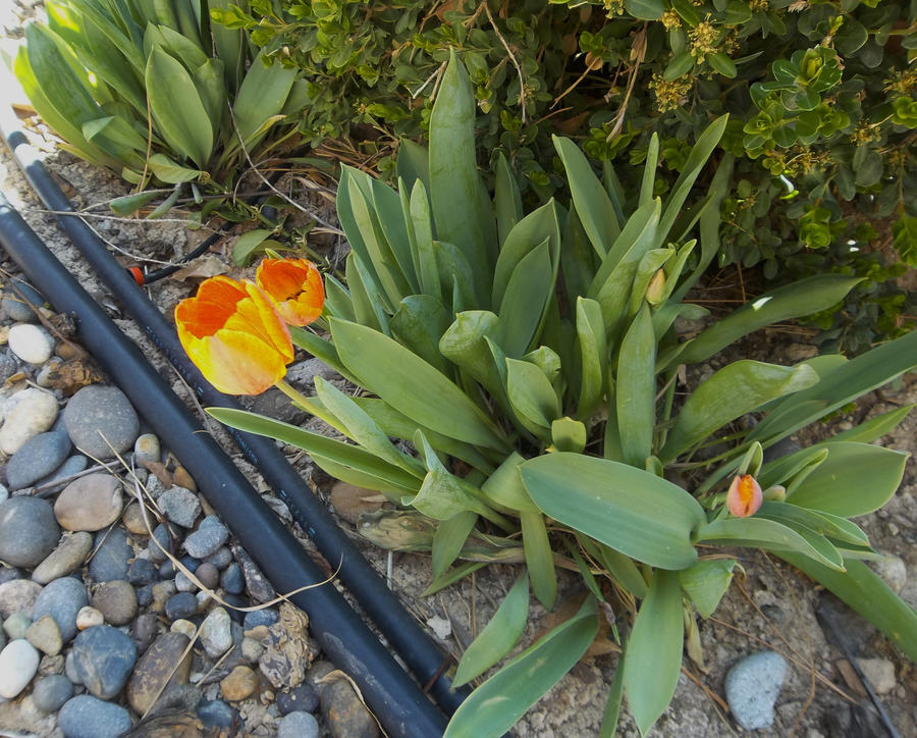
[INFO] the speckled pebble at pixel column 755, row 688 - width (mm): 33
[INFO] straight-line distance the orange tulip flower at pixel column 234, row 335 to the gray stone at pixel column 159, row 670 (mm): 245
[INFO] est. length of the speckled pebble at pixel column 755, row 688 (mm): 47
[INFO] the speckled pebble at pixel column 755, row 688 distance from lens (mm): 647
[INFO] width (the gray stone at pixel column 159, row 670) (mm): 29
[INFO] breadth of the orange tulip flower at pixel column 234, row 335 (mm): 57
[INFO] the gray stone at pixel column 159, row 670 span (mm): 52
